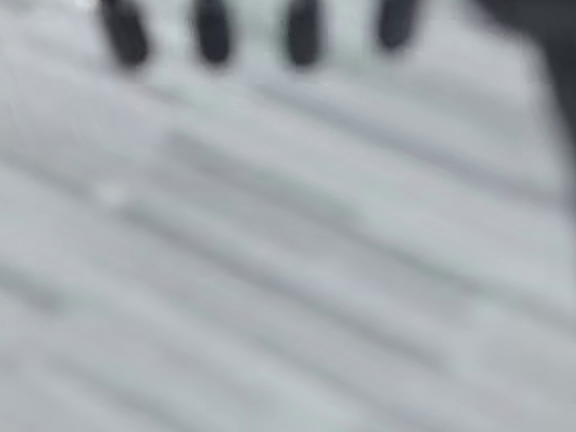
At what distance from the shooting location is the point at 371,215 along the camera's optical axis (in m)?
0.61

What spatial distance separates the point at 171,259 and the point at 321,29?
18.08 inches

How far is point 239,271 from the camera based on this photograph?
0.60m

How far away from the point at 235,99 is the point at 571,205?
0.35 meters

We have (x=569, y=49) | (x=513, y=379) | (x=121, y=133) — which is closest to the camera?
(x=569, y=49)

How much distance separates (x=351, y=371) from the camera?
1.787 feet

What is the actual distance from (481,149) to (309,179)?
0.17 metres

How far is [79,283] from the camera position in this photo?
1.982 feet

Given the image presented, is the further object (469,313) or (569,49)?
(469,313)

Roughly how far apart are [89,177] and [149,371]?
0.22 metres

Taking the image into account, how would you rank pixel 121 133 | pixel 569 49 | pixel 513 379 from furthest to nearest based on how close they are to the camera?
pixel 121 133 → pixel 513 379 → pixel 569 49

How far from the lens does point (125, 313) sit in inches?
23.08

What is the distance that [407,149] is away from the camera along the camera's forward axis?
640mm

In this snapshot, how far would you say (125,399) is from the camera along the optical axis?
550 mm

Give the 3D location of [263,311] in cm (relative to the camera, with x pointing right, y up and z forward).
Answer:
(-2.4, -9.0, 57.7)

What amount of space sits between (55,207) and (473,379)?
442 mm

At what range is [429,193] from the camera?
0.62m

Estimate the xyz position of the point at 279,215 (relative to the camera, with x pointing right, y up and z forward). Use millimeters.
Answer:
(-9, 0, 620)

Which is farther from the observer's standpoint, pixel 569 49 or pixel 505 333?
pixel 505 333

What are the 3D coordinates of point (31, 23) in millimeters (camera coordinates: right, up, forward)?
(-300, 222, 752)

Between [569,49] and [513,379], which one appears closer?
[569,49]

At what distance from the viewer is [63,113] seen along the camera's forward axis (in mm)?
695

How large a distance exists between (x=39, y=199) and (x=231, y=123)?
21.5cm
